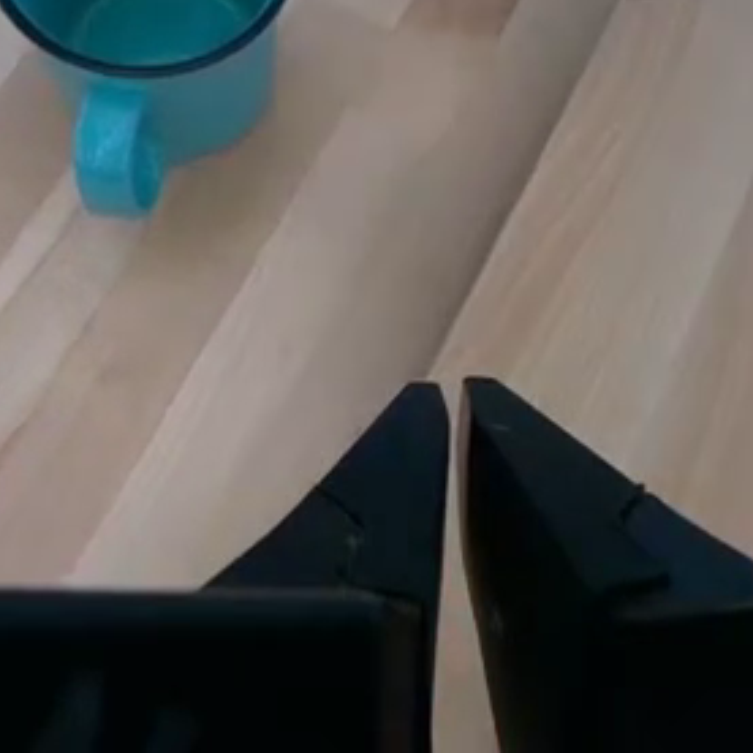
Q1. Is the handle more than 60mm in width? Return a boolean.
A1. False

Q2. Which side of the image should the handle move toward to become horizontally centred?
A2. Right.

